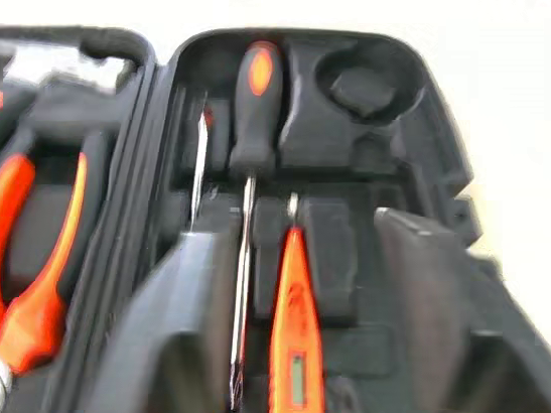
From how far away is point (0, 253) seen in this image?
15.7cm

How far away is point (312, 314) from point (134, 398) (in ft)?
0.306

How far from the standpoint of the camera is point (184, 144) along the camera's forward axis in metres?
0.194

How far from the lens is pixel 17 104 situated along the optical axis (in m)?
0.194

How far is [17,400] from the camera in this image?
131mm

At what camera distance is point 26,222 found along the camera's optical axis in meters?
0.167

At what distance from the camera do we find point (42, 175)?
18.2 centimetres

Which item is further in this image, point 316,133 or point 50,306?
point 316,133

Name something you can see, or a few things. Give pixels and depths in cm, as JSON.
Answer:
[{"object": "slim orange tester pen", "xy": [293, 342], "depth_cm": 14.0}]

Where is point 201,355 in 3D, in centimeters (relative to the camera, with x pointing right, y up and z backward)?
(-1.3, -2.7, -7.3)

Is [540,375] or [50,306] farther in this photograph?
[50,306]

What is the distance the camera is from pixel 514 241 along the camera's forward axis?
7.48 inches

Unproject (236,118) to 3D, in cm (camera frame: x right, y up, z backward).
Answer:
(-2.0, 4.4, -19.9)

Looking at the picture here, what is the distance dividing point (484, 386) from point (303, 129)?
141mm

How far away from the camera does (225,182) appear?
7.29 inches

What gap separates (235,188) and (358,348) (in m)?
0.086

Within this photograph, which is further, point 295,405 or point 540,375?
point 295,405

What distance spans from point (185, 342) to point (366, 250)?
4.71 inches
